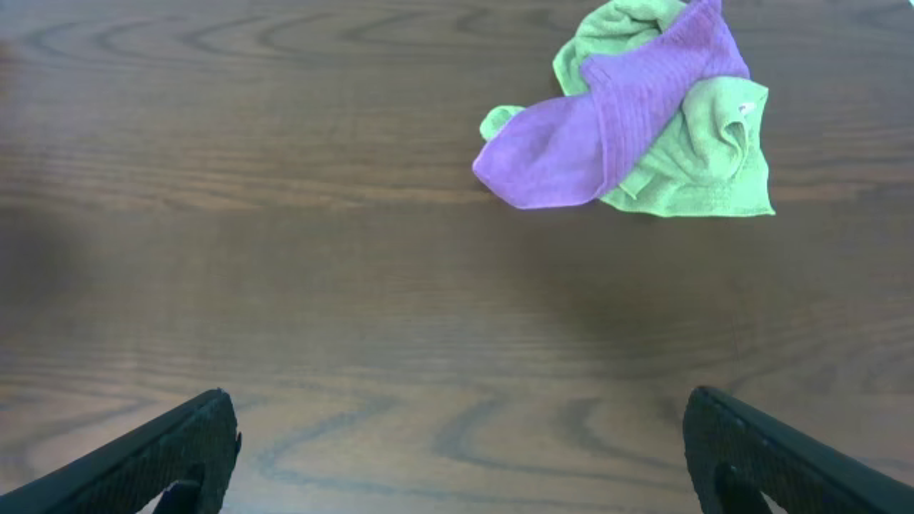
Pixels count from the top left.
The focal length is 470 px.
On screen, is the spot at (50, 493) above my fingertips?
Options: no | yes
no
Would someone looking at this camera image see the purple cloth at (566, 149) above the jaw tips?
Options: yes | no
yes
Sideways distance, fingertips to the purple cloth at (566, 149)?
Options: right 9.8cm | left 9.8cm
right 9.8cm
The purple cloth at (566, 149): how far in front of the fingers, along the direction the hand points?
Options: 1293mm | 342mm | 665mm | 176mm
342mm
